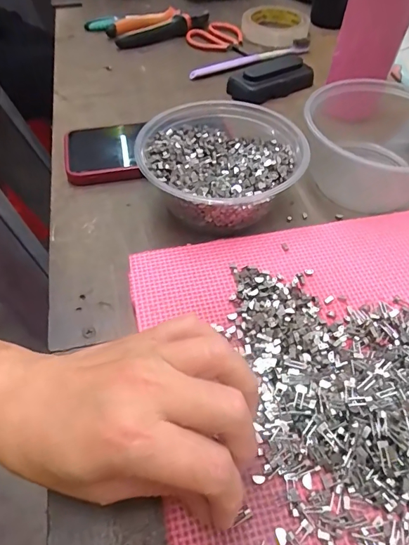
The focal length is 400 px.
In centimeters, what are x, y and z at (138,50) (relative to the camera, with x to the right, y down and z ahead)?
(-9.4, -31.3, 57.0)

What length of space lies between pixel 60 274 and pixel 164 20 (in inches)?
18.14

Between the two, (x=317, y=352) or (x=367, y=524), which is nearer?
(x=367, y=524)

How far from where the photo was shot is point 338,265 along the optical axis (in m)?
0.306

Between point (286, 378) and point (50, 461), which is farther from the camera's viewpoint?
point (286, 378)

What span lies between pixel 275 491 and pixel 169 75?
49.0 cm

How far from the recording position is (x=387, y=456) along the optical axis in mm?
207

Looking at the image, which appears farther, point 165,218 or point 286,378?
point 165,218

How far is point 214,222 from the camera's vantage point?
320 mm

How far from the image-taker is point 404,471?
205 millimetres

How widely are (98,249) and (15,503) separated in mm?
775

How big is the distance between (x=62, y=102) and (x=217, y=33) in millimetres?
272

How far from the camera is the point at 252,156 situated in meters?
0.353

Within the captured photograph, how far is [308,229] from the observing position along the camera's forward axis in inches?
13.12

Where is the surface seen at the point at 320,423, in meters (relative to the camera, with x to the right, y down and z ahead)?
(0.064, 0.083, 0.222)

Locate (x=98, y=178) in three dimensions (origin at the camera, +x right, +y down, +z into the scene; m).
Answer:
(-0.100, -0.089, 0.380)

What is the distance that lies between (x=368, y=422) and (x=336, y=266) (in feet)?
0.404

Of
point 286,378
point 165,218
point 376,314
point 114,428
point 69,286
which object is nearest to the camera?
point 114,428

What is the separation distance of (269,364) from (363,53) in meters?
0.337

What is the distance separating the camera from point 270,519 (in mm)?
203

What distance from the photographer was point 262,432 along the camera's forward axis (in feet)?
0.740

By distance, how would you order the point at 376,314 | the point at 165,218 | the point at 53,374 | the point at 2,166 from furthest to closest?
the point at 2,166, the point at 165,218, the point at 376,314, the point at 53,374

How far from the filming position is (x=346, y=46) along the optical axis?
40.5 centimetres
